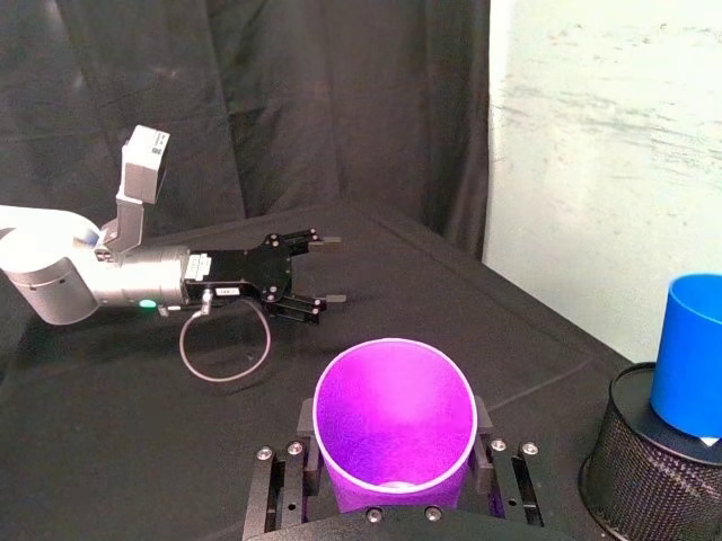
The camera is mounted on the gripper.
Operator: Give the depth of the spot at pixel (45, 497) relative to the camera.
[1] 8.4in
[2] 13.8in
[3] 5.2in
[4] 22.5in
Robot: [2]
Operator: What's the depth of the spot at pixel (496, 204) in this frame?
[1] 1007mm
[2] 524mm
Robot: [1]
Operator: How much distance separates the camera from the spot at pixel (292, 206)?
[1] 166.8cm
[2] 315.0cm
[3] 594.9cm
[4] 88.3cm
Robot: [4]
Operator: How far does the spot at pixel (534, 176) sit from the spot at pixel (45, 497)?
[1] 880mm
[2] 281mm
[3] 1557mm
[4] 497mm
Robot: [1]
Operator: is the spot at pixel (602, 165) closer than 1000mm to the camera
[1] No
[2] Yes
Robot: [2]
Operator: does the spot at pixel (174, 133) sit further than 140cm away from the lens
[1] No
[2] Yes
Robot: [1]
